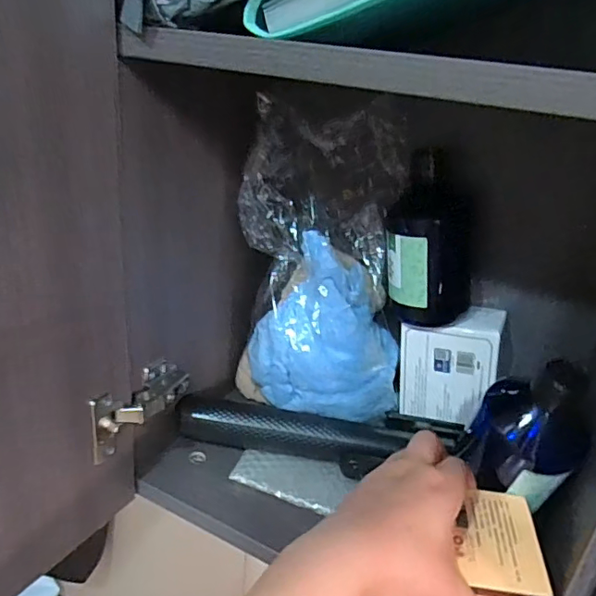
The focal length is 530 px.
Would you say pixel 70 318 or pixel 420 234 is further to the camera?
pixel 420 234

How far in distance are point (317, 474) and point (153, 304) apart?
0.217 metres

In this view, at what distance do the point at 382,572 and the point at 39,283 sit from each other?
26.1 centimetres

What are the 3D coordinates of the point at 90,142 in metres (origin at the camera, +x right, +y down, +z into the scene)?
(-0.127, -0.095, 0.325)

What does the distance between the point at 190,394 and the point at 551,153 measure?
1.313 feet

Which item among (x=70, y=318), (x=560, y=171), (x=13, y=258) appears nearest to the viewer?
(x=13, y=258)

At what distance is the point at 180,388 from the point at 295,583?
0.234 m

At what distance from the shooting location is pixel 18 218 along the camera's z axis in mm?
299

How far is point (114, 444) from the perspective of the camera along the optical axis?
0.428 meters

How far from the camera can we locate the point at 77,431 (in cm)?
39.3

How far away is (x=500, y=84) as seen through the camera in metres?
0.241

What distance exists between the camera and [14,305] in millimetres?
311

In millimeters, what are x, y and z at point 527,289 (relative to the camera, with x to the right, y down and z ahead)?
(220, -8, 510)

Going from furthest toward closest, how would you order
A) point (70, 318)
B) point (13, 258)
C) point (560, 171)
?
point (560, 171) > point (70, 318) > point (13, 258)

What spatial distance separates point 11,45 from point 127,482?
13.66 inches

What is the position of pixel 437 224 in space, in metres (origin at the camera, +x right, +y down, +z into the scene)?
(0.123, -0.065, 0.472)

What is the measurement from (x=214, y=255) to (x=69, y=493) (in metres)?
0.236

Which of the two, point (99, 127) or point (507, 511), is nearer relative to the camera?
point (99, 127)

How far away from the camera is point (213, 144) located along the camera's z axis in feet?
1.496

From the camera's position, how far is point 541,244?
1.615ft

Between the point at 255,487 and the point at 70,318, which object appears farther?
the point at 255,487

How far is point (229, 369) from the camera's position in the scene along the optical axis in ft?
1.903

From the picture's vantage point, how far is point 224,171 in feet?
1.583
